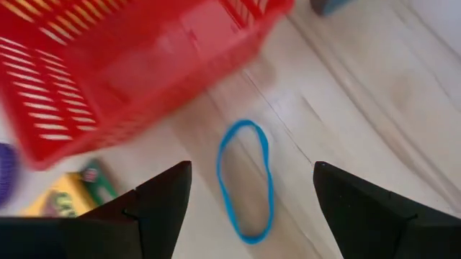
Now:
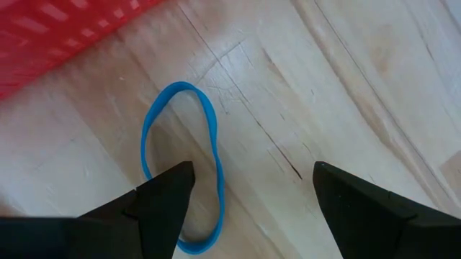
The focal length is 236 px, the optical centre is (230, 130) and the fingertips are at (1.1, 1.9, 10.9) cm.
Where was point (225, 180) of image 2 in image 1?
[275, 191]
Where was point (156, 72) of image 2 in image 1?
[228, 113]
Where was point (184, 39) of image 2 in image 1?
[247, 91]
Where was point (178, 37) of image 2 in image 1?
[243, 91]
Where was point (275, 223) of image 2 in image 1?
[313, 228]
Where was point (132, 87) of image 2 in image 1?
[213, 124]
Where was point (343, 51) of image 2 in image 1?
[367, 96]
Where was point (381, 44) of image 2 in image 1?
[399, 88]
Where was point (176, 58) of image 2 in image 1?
[242, 104]
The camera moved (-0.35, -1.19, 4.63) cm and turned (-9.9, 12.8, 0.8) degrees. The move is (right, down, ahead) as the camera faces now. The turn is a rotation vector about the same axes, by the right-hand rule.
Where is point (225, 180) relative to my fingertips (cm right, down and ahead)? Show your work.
Match in image 1: (275, 191)
Lens distortion: small
With the camera's turn undone = (275, 191) rotated by (9.9, -12.8, -0.8) degrees = (222, 148)
Parallax in y = 148 - 180 = -32 px
Pixels from centre = 148 - 130 = 18 px
Depth = (focal length * move down - pixels from centre * move ahead) / parallax = (236 * (-1.19) - 18 * 4.63) / (-32) = (-280.84 - 83.34) / (-32) = -364.18 / (-32) = 11.4 cm
Right of the camera = (x - centre x) * depth / focal length = (225 - 230) * 11.4 / 236 = -0.2 cm
Down from the camera = (y - centre y) * depth / focal length = (180 - 130) * 11.4 / 236 = 2.4 cm
From the fingertips = (right, down, depth) - fingertips = (-0.2, 2.4, 11.4) - (1.1, 1.9, 10.9) = (-1.3, 0.5, 0.5) cm
Is that point where the fingertips would close? yes
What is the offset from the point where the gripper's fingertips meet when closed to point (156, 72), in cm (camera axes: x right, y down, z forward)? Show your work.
Match in image 1: (228, 113)
Lens distortion: small
With the camera's turn undone = (228, 113) rotated by (9.9, -12.8, -0.8) degrees = (173, 70)
Parallax in x = 173 - 156 = 17 px
Pixels from centre = 173 - 230 = -57 px
Depth = (focal length * move right - pixels from centre * move ahead) / parallax = (236 * (-0.35) - (-57) * 4.63) / 17 = (-82.6 - (-263.91)) / 17 = 181.31 / 17 = 10.7 cm
Right of the camera = (x - centre x) * depth / focal length = (156 - 230) * 10.7 / 236 = -3.4 cm
Down from the camera = (y - centre y) * depth / focal length = (72 - 130) * 10.7 / 236 = -2.6 cm
From the fingertips = (right, down, depth) - fingertips = (-3.4, -2.6, 10.7) - (1.1, 1.9, 10.9) = (-4.5, -4.5, -0.2) cm
Is that point where the fingertips would close? no
